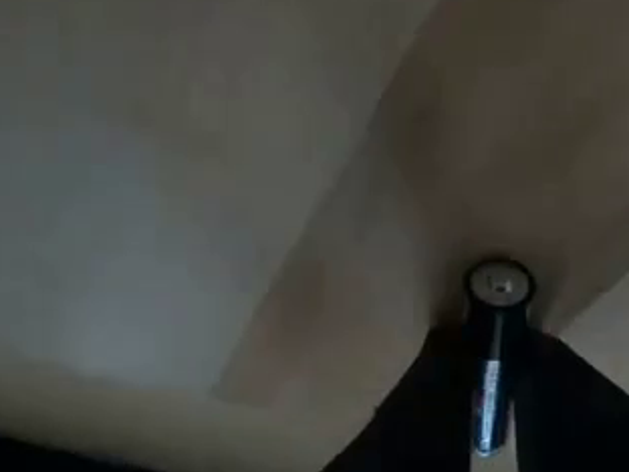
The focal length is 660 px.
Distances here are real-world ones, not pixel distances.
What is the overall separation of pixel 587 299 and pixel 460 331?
20mm

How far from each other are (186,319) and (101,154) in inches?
1.28

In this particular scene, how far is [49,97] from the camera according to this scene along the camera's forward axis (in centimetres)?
8.3

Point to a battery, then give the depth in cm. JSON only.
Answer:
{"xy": [492, 347], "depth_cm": 9.6}

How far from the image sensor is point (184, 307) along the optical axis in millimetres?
107

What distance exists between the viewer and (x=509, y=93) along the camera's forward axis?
0.235 feet

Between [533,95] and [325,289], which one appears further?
[325,289]

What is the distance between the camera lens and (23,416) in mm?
138

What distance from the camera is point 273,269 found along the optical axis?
0.324 feet

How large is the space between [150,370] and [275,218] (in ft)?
0.149

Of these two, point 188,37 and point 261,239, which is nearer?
point 188,37

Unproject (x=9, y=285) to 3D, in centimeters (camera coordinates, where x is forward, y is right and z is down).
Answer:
(10.9, -4.6, 0.8)

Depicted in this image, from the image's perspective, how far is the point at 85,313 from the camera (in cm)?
11.1

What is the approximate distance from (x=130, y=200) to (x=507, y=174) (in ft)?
0.164

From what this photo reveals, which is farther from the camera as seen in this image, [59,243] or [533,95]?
[59,243]

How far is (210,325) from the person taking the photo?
11.0 cm

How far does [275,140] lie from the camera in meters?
0.082

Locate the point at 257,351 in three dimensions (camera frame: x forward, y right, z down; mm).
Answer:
(113, -9, 20)
